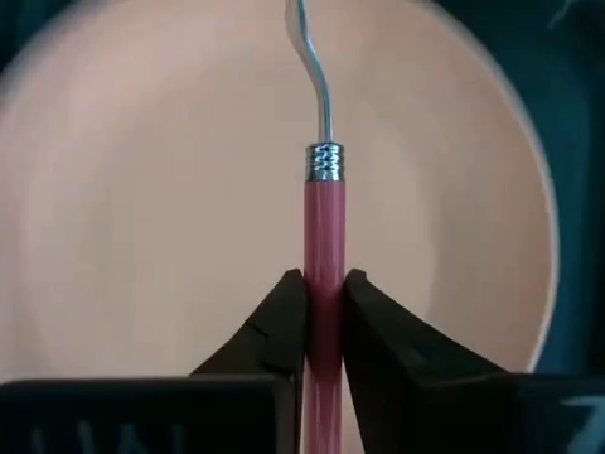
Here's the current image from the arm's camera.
the point at [33, 360] rearward offset from the fork at pixel [322, 252] (cm): 7
the point at [9, 209] depth value (cm): 17
camera proximity the point at [339, 264] vs the point at [398, 249]: point at [339, 264]
the point at [361, 46] depth (from camera) (cm): 19
